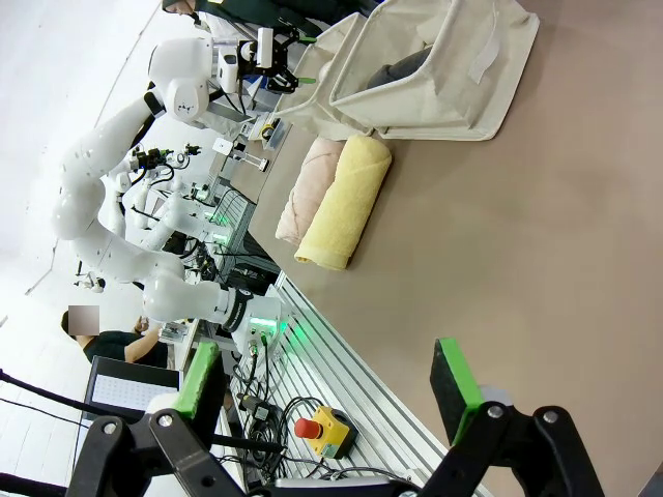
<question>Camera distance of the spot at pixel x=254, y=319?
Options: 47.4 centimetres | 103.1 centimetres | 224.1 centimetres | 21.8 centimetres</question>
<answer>103.1 centimetres</answer>
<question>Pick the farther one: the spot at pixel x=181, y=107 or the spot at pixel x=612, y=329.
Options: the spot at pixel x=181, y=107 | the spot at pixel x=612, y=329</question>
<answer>the spot at pixel x=181, y=107</answer>
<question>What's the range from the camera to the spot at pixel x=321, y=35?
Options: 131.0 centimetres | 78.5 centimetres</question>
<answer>78.5 centimetres</answer>
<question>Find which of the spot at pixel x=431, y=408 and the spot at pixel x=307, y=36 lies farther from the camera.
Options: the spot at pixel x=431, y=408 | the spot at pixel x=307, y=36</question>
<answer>the spot at pixel x=307, y=36</answer>
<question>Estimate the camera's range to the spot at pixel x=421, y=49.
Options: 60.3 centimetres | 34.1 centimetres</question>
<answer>60.3 centimetres</answer>
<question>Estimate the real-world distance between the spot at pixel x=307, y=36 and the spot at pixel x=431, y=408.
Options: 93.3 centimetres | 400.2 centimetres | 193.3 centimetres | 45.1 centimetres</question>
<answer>193.3 centimetres</answer>
